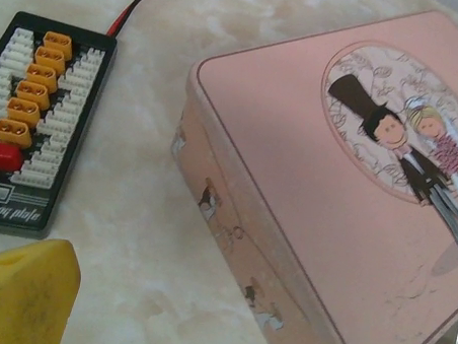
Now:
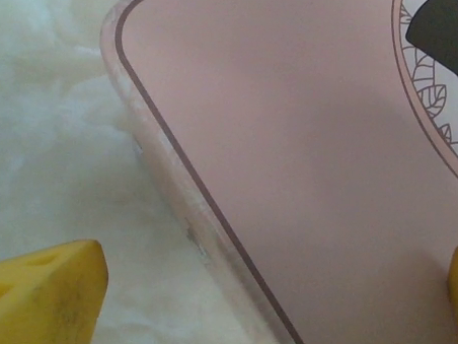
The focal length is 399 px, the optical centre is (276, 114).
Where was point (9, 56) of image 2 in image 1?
[134, 146]
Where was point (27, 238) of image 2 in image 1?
[158, 258]
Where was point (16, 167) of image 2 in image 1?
[146, 214]
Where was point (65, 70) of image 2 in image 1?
[167, 154]
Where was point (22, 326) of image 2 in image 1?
on the gripper
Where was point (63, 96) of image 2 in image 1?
[168, 170]
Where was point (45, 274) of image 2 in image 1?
on the gripper
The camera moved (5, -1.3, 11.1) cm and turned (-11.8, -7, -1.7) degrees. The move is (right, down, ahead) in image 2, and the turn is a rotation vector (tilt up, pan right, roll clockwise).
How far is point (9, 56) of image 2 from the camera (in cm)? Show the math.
Same point in image 1: (134, 146)
Lens distortion: small
Corrected for the turn = (134, 146) rotated by (11.8, 7, 1.7) degrees = (187, 60)
Disparity in x = 187 - 9 = 178 px
Pixels from centre = 187 - 276 = -89 px
Depth = (focal length * move right - pixels from centre * move ahead) / disparity = (399 * 5 - (-89) * 11.1) / 178 = (1995 - (-987.9)) / 178 = 2982.9 / 178 = 16.8 cm
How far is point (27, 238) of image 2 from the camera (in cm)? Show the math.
Same point in image 1: (158, 258)
Lens distortion: small
Corrected for the turn = (158, 258) rotated by (11.8, 7, 1.7) degrees = (211, 165)
Disparity in x = 211 - 27 = 184 px
Pixels from centre = 211 - 276 = -65 px
Depth = (focal length * move right - pixels from centre * move ahead) / disparity = (399 * 5 - (-65) * 11.1) / 184 = (1995 - (-721.5)) / 184 = 2716.5 / 184 = 14.8 cm
